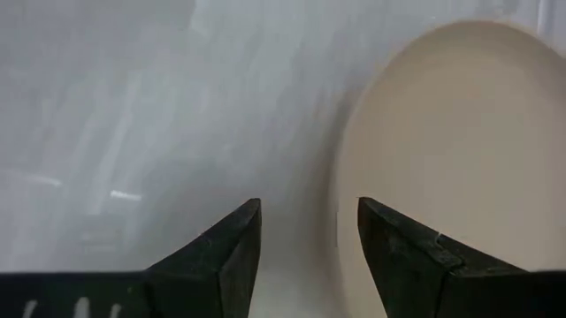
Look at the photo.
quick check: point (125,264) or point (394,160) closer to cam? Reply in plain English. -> The nearer to the camera, of point (125,264) and point (394,160), is point (125,264).
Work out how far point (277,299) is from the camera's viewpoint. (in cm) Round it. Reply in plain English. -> The depth of point (277,299) is 13 cm.
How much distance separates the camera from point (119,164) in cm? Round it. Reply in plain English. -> The distance from the camera to point (119,164) comes out to 12 cm.
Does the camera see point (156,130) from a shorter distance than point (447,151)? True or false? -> True.
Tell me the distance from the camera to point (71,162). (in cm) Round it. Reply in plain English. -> From where the picture was taken, point (71,162) is about 11 cm away.
